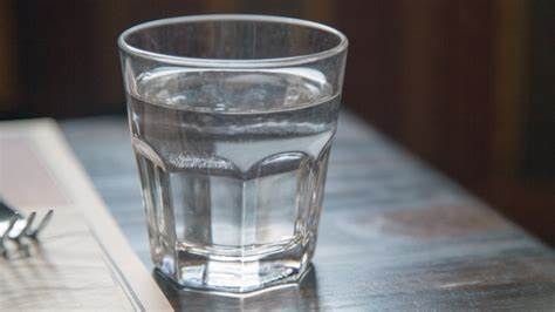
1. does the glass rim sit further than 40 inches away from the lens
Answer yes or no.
No
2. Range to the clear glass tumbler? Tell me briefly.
From where the picture was taken, the clear glass tumbler is about 25.1 inches away.
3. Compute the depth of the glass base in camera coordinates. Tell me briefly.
The camera sees the glass base at a depth of 25.7 inches.
